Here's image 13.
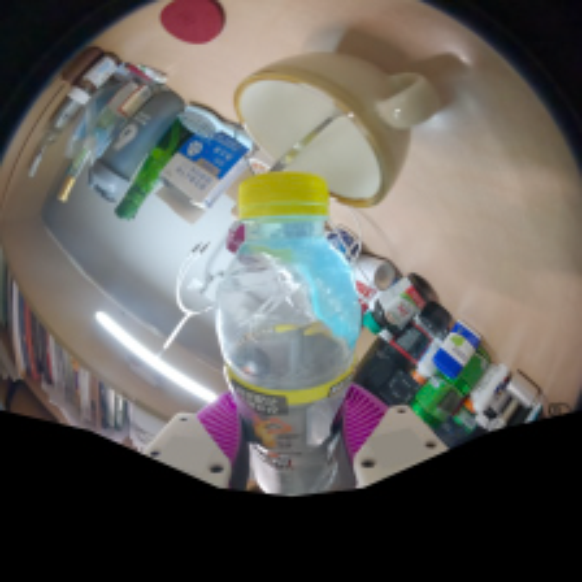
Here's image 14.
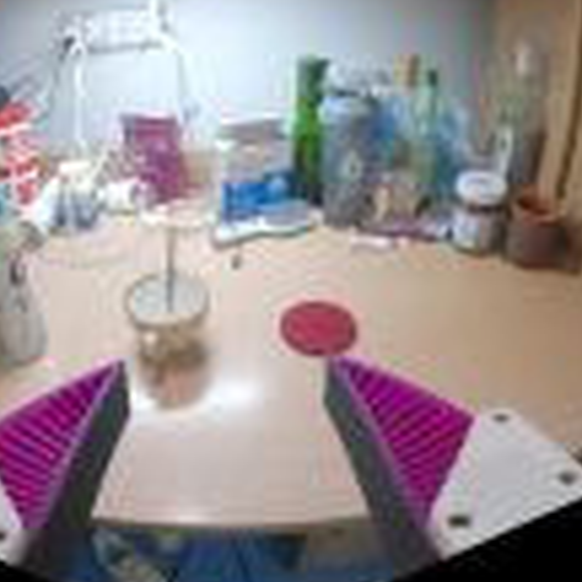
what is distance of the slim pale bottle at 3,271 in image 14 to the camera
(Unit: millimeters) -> I'd say 407 millimetres.
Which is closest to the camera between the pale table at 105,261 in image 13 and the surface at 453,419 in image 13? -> The nearer one is the surface at 453,419 in image 13.
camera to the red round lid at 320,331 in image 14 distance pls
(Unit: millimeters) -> Estimated at 560 millimetres.
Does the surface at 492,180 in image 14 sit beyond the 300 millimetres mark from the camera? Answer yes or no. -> Yes
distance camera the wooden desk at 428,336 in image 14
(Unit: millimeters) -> It's roughly 567 millimetres from the lens.
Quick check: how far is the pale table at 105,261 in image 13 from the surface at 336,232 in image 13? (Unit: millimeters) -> The distance is about 670 millimetres.
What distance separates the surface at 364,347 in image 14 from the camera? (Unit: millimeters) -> Roughly 553 millimetres from the viewpoint.
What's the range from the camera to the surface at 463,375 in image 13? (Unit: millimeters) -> Maybe 302 millimetres.
